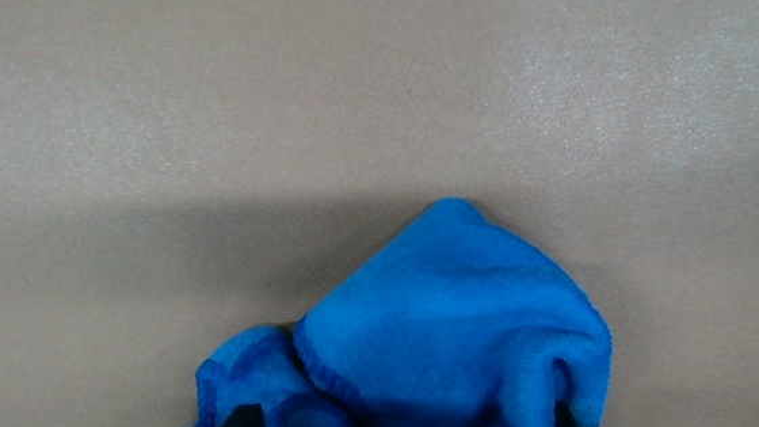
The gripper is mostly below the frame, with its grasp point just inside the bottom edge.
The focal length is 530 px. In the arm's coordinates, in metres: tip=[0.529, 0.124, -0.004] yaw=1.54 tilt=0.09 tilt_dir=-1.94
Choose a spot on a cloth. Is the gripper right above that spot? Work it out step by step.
Cloth: at (408, 395)
Where the gripper would land: (402, 418)
Offset right in the image ≈ 0.005 m
Offset up in the image ≈ 0.018 m
Image right, in the arm's axes = (cos(yaw), sin(yaw)) = (cos(1.54), sin(1.54)) = (0.031, 1.000)
Image up, in the arm's axes = (-sin(yaw), cos(yaw)) = (-1.000, 0.031)
Move = offset right · image right + offset up · image up = 0.005 · (0.031, 1.000) + 0.018 · (-1.000, 0.031) = (-0.018, 0.006) m
Goal = tip + move = (0.529, 0.124) + (-0.018, 0.006) = (0.511, 0.130) m
Length of the move = √((-0.018)² + 0.006²) = 0.019 m
Lined up (within 0.02 m)? 0.019 < 0.02, so yes
